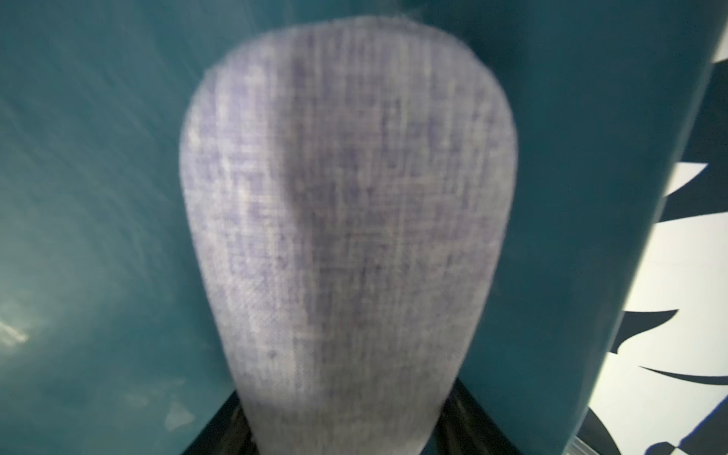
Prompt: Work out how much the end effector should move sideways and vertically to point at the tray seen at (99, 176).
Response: Just 52 mm to the left and 74 mm up.

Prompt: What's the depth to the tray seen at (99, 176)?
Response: It's 52 mm away.

